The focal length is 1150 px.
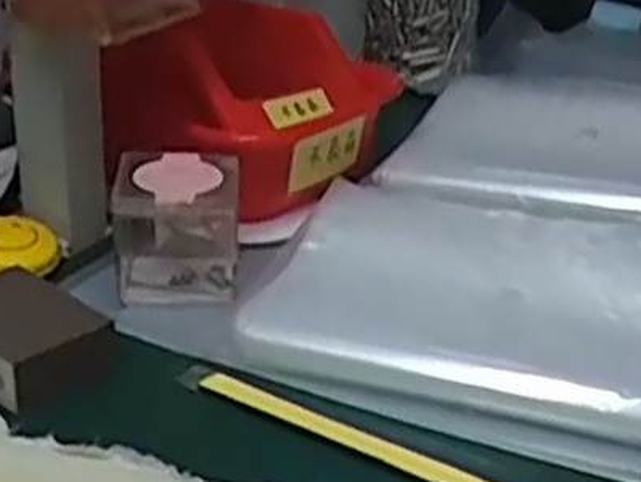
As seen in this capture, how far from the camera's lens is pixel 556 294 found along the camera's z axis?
1.670 feet

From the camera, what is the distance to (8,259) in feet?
1.81

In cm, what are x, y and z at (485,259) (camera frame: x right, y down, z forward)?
(7.8, 0.9, 53.9)

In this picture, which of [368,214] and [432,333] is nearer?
[432,333]

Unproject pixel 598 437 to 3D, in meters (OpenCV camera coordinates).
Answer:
(0.110, 0.078, 0.445)

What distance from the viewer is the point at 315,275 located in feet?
1.71

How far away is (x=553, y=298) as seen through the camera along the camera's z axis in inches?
19.93

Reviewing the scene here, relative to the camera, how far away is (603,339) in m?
0.48

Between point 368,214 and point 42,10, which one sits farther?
point 368,214

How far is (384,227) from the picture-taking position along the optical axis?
563 mm

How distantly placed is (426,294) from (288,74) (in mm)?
251

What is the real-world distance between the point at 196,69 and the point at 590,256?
0.718 ft

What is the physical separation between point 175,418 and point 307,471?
6.3cm

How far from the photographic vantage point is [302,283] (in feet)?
1.70

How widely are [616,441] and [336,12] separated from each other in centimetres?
46.7

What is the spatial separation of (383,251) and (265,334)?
0.08m

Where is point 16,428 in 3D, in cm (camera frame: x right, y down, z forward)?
(-11.6, 7.2, 44.9)

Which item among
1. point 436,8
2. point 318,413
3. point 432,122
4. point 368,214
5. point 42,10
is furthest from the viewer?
point 436,8

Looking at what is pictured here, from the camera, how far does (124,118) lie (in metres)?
0.58

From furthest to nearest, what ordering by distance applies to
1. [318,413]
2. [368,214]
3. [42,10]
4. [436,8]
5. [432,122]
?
[436,8] > [432,122] > [368,214] > [42,10] > [318,413]

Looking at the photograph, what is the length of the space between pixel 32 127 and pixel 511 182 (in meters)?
0.25

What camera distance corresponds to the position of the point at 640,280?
516mm

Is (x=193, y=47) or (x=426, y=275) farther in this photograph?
(x=193, y=47)
